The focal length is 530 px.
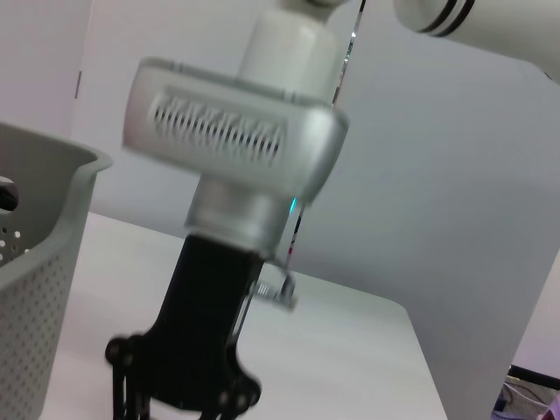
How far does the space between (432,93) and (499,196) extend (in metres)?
0.187

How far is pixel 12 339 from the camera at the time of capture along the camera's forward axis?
0.271 m

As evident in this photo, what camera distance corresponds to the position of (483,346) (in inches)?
34.17

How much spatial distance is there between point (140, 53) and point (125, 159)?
16.8 centimetres

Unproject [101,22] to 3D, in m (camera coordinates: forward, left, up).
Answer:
(0.823, 0.263, 0.293)

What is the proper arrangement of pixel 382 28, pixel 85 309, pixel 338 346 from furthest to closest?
pixel 382 28
pixel 338 346
pixel 85 309

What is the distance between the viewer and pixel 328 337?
64.2 cm

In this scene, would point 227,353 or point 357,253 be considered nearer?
point 227,353

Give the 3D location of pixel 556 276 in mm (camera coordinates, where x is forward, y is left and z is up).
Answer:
(2342, -1225, -275)

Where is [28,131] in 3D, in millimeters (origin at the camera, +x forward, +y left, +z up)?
(370, 169, 57)

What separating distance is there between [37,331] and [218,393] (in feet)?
0.361

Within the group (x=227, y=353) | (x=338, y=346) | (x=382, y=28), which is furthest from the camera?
(x=382, y=28)

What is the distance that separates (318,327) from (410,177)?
1.011ft

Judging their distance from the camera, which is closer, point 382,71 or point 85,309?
point 85,309

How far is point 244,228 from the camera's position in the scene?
278 millimetres

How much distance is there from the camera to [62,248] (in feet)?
0.928

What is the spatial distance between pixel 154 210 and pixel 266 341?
38.4 centimetres

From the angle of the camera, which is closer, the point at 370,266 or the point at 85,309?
the point at 85,309

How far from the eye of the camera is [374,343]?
66.3cm

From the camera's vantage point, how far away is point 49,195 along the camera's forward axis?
37.5cm

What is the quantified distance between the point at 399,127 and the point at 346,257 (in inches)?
8.86

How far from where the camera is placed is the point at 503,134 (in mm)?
803

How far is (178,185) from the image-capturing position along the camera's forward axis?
2.878 feet
